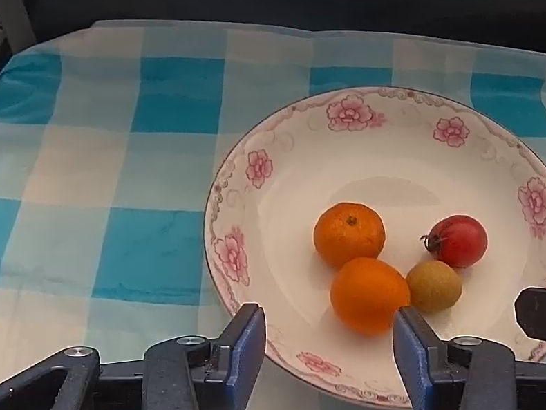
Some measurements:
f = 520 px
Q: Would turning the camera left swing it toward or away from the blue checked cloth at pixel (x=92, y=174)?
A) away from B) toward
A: B) toward
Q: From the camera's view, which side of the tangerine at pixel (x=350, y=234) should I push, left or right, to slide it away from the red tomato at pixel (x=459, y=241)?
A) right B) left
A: A) right
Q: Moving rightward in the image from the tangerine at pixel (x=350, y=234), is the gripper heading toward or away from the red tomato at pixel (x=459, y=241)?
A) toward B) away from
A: A) toward
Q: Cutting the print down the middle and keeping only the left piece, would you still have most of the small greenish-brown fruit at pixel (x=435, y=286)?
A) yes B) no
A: B) no
